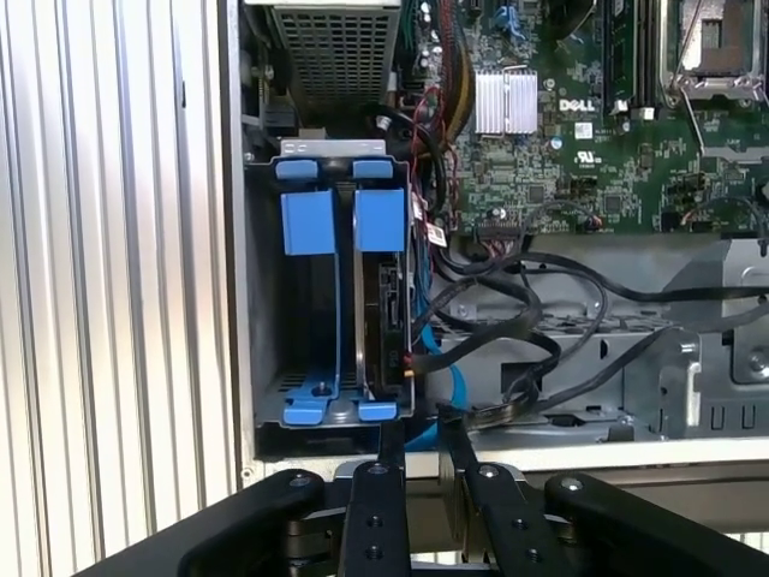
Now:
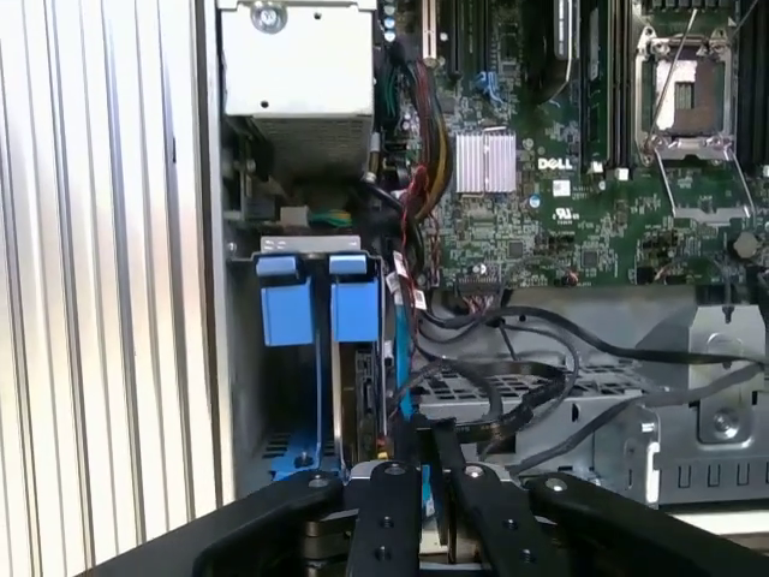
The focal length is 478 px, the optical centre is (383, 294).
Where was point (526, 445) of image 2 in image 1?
[553, 382]
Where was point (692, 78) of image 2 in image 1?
[720, 16]
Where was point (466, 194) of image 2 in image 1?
[486, 134]
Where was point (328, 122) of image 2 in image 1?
[352, 18]
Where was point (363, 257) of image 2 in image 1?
[389, 162]
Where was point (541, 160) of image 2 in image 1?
[562, 101]
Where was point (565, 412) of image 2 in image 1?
[593, 349]
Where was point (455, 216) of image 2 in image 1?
[474, 159]
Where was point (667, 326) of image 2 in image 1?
[697, 264]
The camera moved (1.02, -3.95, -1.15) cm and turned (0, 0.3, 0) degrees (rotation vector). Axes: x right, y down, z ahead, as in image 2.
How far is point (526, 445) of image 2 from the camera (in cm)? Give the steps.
Same point in image 1: (553, 382)
Lens distortion: small
Corrected for the turn = (553, 382) rotated by (0, -0.3, 0) degrees = (550, 382)
Shift in y = 382 − 445 = -63 px
Pixels from centre = 382 − 294 = 88 px
Depth = (focal length × move down − pixels from centre × move ahead) / shift = (478 × (-3.95) − 88 × (-1.15)) / (-63) = (-1888.1 − (-101.2)) / (-63) = -1786.9 / (-63) = 28.4 cm
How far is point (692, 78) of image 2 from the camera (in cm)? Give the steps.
Same point in image 1: (720, 16)
Lens distortion: small
Corrected for the turn = (720, 16) rotated by (0, -0.3, 0) degrees = (716, 17)
Shift in y = 17 − 78 = -61 px
Pixels from centre = 17 − 294 = -277 px
Depth = (focal length × move down − pixels from centre × move ahead) / shift = (478 × (-3.95) − (-277) × (-1.15)) / (-61) = (-1888.1 − 318.55) / (-61) = -2206.65 / (-61) = 36.2 cm
